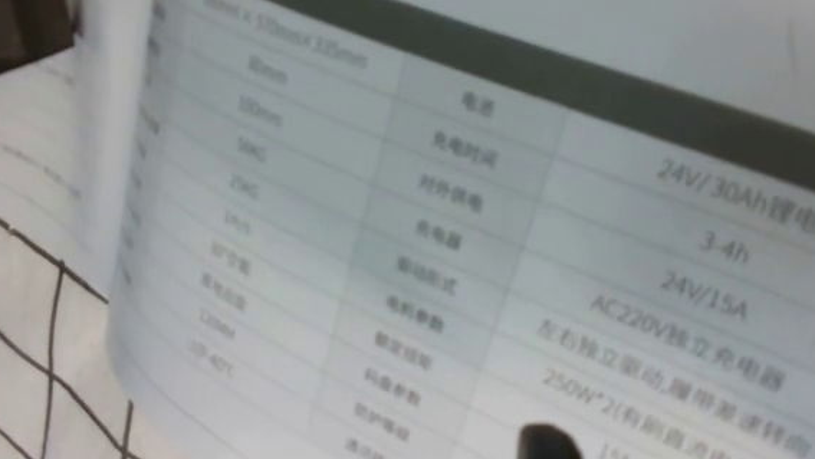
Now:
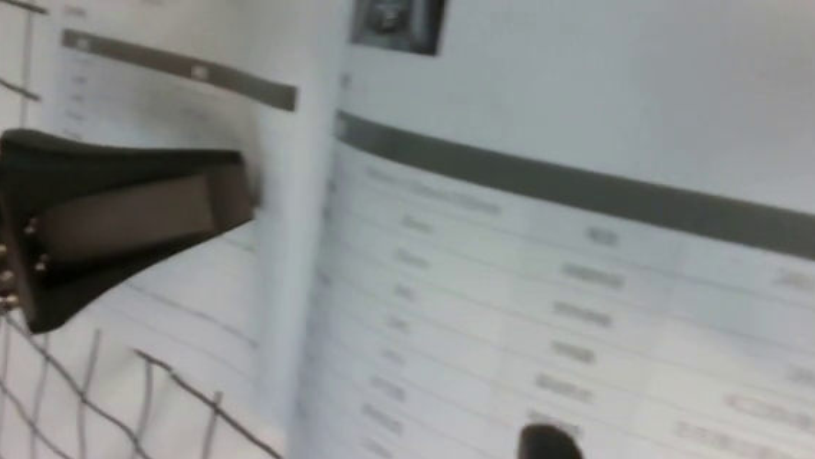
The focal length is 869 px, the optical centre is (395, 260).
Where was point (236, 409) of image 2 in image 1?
[80, 270]
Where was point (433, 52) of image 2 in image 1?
out of view
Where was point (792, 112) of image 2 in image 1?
out of view
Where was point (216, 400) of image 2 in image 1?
[58, 261]
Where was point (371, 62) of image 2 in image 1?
out of view
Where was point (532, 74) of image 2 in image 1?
out of view
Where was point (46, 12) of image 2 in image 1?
out of view
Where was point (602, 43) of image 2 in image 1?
out of view
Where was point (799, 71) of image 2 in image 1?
out of view
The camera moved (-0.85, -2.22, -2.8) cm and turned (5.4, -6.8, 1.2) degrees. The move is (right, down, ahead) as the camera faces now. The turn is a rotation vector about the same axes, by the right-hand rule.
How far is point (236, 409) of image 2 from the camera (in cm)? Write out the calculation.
In image 1: (80, 270)
Lens distortion: small
With the camera's turn undone = (80, 270) rotated by (-5.4, 6.8, -1.2) degrees = (192, 356)
Disparity in y = 356 - 409 = -53 px
Pixels from centre = 356 - 260 = 96 px
Depth = (focal length · move down - pixels from centre · move ahead) / disparity = (869 · (-2.22) - 96 · (-2.8)) / (-53) = (-1929.18 - (-268.8)) / (-53) = -1660.38 / (-53) = 31.3 cm
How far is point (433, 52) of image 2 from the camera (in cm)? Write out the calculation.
In image 1: out of view, so can't triangulate
Depth ≈ 22.3 cm
